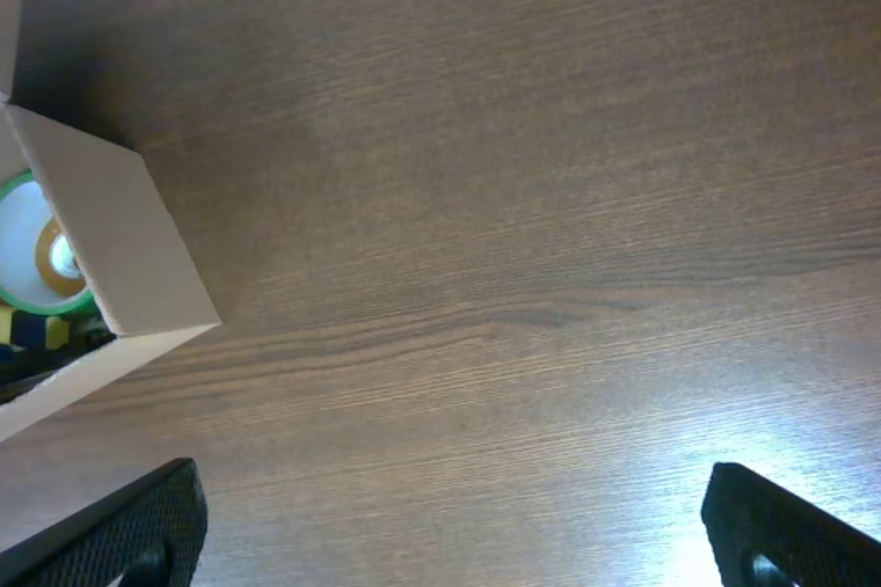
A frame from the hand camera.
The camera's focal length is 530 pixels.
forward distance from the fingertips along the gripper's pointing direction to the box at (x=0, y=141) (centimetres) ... 23.3
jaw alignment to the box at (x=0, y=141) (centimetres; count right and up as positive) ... -26.2, 2.5
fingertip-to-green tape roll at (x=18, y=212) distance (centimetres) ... 38.5
